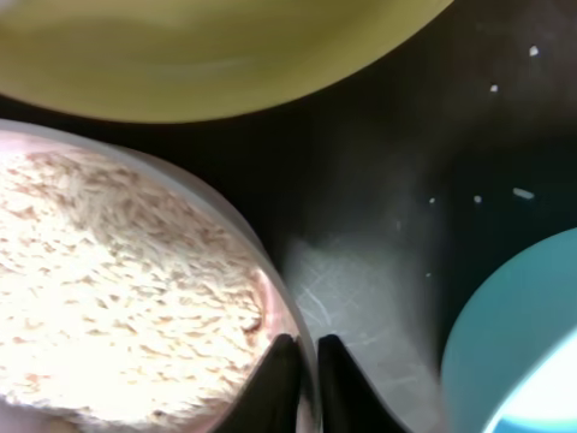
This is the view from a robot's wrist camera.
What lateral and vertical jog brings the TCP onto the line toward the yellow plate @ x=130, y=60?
Left 0.041 m / up 0.065 m.
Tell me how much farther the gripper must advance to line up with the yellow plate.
~0.031 m.
